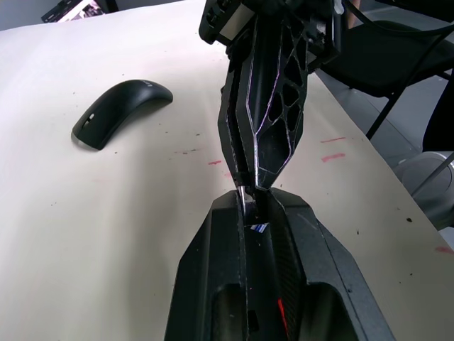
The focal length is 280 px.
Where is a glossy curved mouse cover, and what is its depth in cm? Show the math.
Position in the image: (120, 101)
Edges: (77, 138), (157, 84)
Apparent size = √((157 - 77)² + (138 - 84)²) = 97 px
True size ≈ 10.4 cm
Depth = focal length × true size / apparent size = 280 × 10.4 / 97 = 30.0 cm
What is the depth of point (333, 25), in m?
0.135
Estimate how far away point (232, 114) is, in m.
0.122
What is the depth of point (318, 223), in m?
0.074
